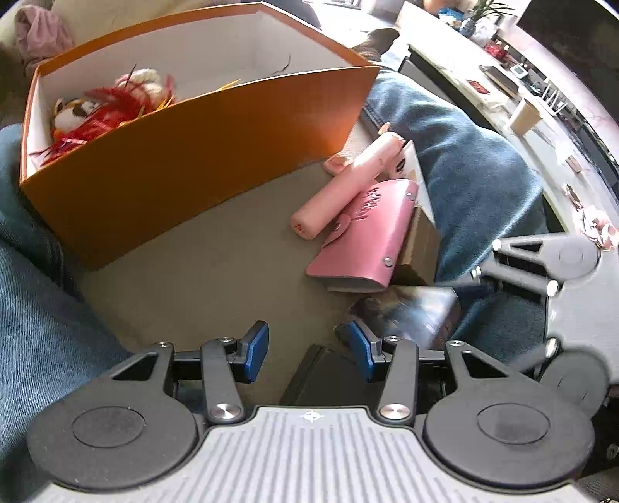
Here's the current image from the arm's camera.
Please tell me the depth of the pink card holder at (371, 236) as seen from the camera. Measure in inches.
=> 8.5
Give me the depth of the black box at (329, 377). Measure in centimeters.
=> 19.2
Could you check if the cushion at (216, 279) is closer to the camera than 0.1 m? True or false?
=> false
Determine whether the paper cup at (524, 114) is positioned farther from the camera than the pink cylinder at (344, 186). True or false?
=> true
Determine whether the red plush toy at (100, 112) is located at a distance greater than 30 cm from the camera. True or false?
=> false
